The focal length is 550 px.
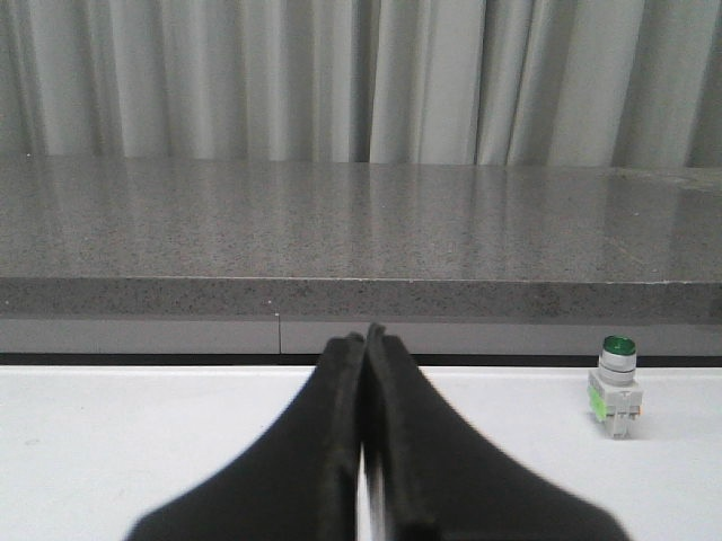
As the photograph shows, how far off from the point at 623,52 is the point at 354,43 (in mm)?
531

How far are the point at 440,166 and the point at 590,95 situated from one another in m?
0.35

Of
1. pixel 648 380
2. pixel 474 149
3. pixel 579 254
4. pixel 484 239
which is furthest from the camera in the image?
pixel 474 149

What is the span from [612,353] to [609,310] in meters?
0.11

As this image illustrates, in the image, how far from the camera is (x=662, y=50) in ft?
3.78

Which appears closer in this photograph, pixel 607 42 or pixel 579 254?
pixel 579 254

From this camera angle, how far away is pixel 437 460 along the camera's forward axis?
0.07 m

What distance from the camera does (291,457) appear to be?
7.3 cm

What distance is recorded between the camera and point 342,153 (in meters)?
1.15

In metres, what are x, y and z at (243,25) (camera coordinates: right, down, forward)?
(-0.230, -0.427, 1.078)

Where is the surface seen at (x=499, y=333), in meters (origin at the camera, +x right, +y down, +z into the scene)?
(0.139, 0.089, 0.562)

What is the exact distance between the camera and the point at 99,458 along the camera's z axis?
429 mm

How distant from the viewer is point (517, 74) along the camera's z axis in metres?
1.10

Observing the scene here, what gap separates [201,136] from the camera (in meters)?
1.13

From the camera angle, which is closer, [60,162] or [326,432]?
[326,432]

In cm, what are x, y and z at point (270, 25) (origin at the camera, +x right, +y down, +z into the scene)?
(-17.4, -41.8, 105.4)

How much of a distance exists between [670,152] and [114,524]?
1237 millimetres

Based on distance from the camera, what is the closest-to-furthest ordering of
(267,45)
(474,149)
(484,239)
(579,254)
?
(579,254) < (484,239) < (267,45) < (474,149)

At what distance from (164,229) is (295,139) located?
1.725 ft

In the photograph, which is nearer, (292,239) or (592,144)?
(292,239)

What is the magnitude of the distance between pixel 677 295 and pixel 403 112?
714 millimetres

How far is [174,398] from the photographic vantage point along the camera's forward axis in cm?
50.5

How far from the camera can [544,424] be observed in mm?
479
